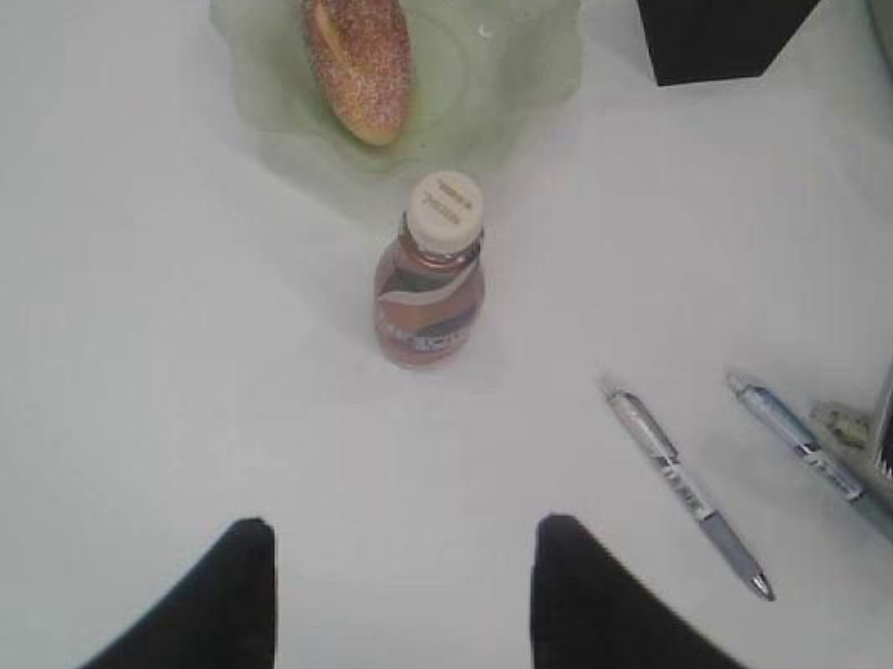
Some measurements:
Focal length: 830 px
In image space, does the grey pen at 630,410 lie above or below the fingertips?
Above
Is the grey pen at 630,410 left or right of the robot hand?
Right
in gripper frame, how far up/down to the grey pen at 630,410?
12.8 centimetres down
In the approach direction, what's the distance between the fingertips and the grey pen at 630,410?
Approx. 33.9 centimetres
